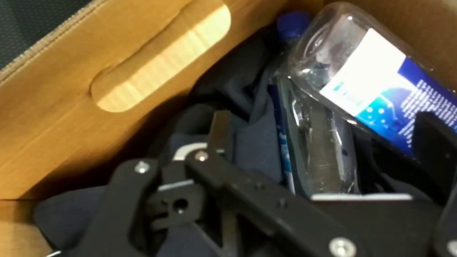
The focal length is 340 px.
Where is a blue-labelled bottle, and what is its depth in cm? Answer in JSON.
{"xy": [354, 68], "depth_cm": 20.2}
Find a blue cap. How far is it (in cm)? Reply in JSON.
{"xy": [293, 22], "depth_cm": 28.4}
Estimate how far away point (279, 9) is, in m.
0.294
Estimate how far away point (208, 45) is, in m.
0.218
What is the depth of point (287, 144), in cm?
26.7
